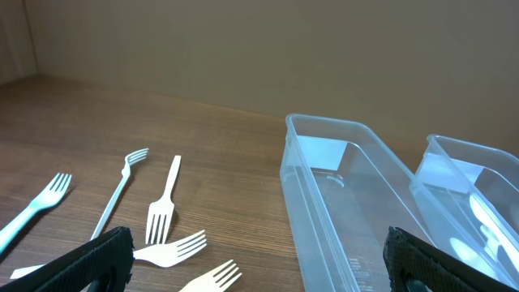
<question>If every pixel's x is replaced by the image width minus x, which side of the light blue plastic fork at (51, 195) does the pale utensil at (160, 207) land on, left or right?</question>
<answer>left</answer>
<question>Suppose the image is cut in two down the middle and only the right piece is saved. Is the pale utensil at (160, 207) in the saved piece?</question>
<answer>no</answer>
